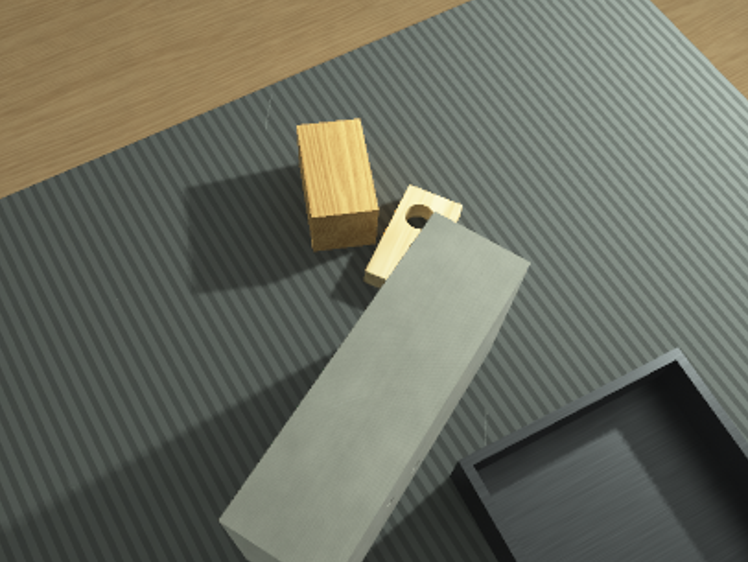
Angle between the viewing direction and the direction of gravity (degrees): 29°
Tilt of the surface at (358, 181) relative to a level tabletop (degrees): 0°
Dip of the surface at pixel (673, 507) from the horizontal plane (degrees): 0°
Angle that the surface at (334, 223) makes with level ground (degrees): 88°
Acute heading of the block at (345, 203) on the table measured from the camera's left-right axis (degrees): 80°
